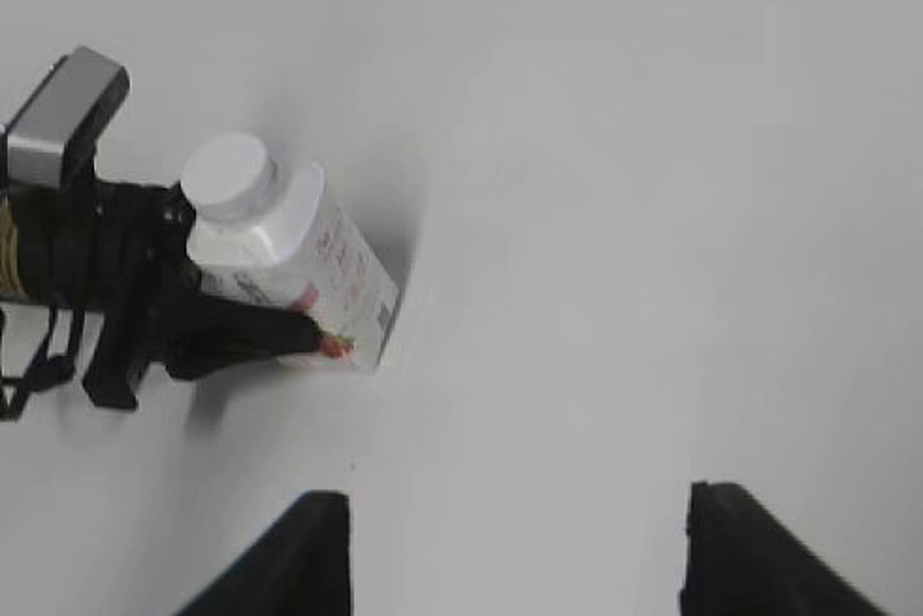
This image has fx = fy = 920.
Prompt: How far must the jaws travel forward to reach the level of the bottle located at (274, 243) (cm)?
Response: 28.5 cm.

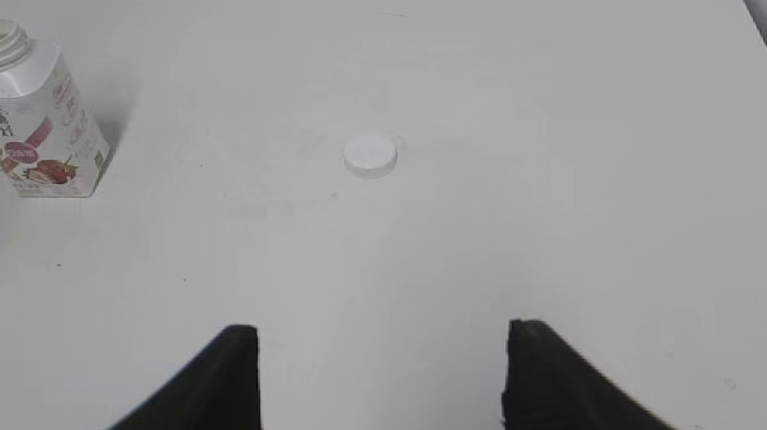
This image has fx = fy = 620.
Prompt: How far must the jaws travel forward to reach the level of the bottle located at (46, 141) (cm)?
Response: 30.4 cm.

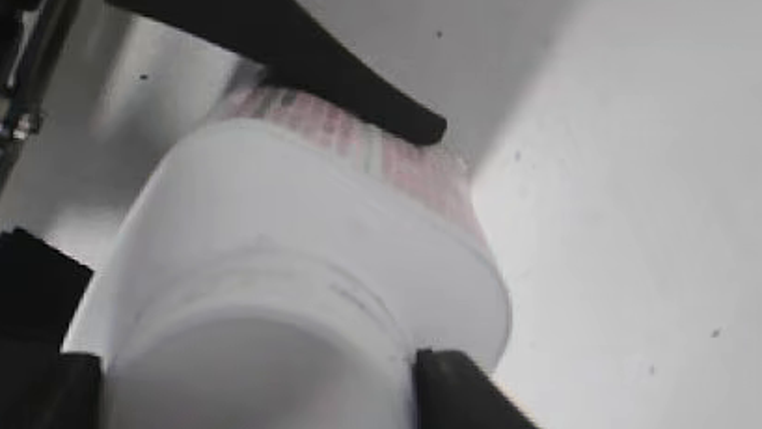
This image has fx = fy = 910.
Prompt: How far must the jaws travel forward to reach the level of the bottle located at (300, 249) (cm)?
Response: 0.8 cm.

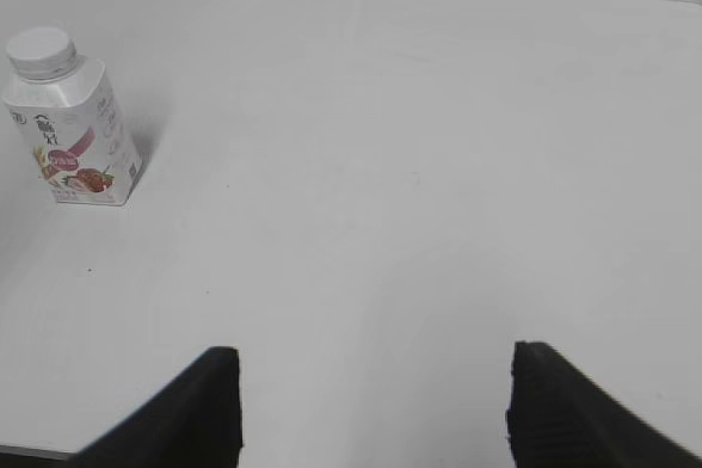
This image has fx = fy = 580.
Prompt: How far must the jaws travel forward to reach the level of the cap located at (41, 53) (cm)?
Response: 29.5 cm.

